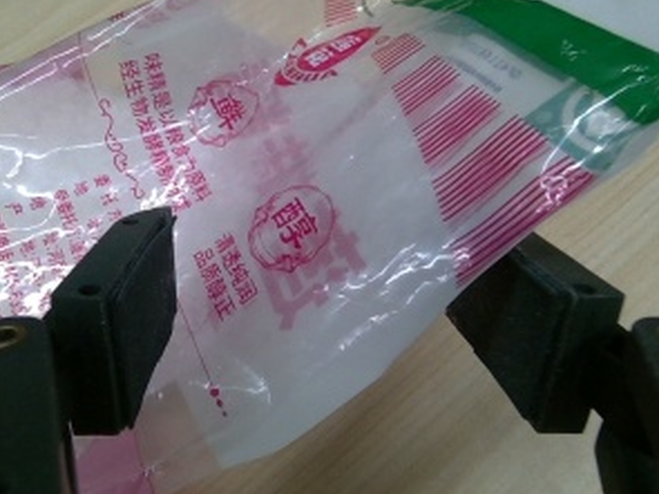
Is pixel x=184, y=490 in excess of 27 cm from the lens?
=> no
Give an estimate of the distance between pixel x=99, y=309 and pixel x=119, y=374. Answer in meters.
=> 0.010 m
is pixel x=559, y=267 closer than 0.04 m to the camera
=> no
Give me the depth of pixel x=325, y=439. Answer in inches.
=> 4.7 in
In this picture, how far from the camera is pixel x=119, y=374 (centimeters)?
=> 6.6 cm
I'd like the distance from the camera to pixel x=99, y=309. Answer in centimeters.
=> 6.4 cm
